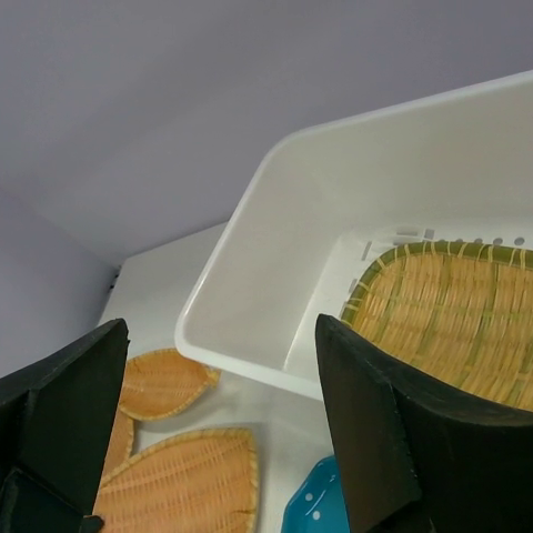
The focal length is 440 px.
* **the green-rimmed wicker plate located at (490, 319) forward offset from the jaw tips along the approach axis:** 12.0 cm
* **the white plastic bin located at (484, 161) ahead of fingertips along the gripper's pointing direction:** 24.6 cm
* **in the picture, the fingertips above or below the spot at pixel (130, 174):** below
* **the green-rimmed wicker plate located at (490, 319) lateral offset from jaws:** 21.7 cm right
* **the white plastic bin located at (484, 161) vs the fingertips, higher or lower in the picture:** higher
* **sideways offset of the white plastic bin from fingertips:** 23.1 cm right
